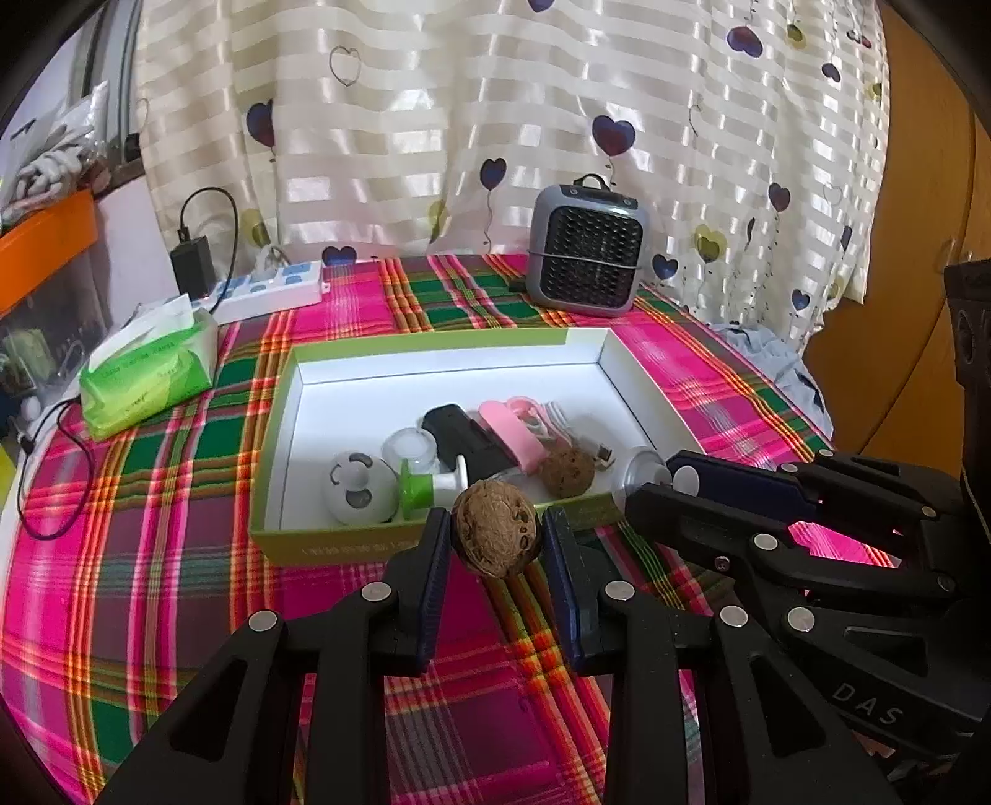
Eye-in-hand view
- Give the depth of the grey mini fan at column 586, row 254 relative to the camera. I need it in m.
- Approximately 0.338 metres.
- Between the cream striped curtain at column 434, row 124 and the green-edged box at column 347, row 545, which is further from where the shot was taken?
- The cream striped curtain.
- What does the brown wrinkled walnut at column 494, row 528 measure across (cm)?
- Approximately 2.7 centimetres.
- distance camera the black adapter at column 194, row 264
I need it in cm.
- Approximately 28.5 centimetres.
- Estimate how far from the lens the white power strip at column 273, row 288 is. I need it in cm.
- Approximately 33.0 centimetres.
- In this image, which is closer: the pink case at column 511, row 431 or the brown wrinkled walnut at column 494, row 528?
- The brown wrinkled walnut.
